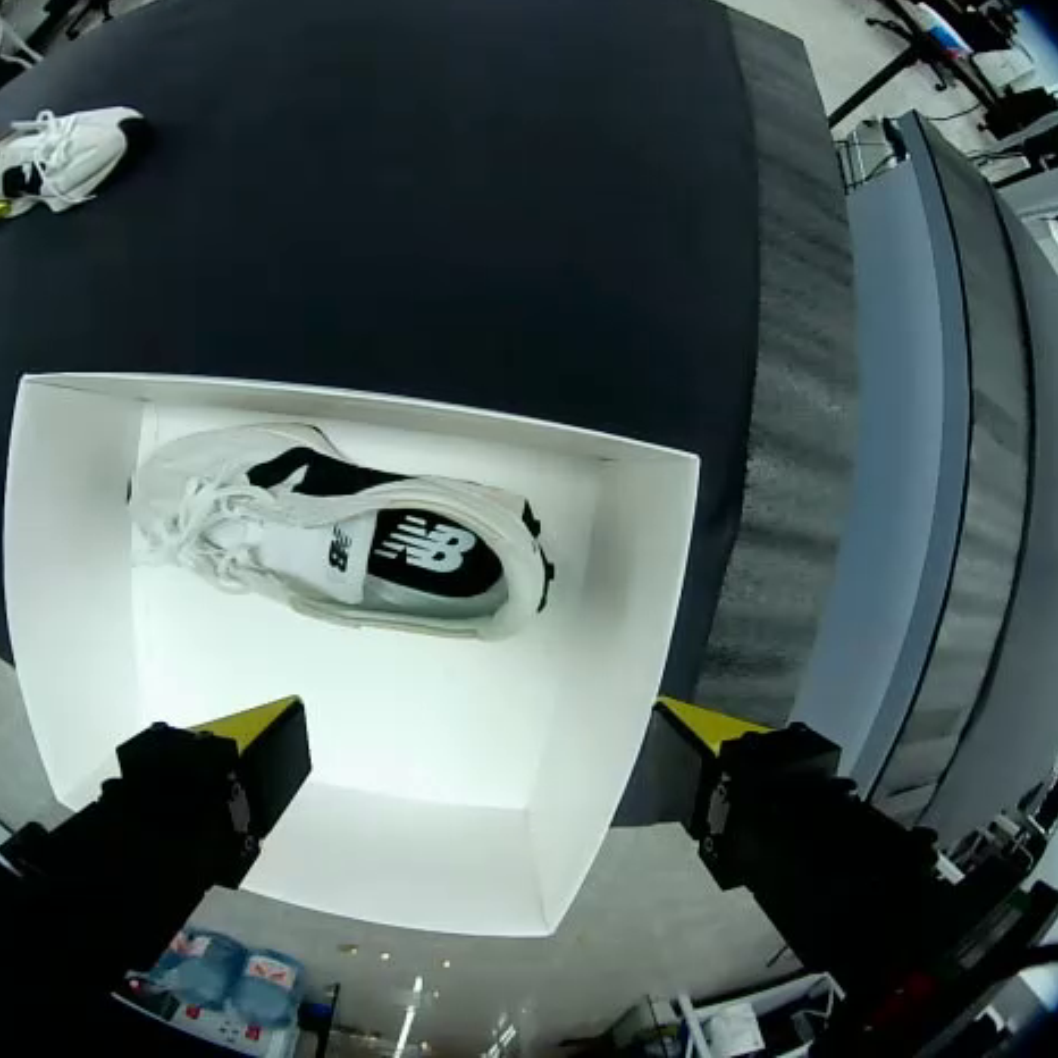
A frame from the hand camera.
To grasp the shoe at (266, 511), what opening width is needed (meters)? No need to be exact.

0.09 m

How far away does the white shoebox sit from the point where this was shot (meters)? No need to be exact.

0.35 m

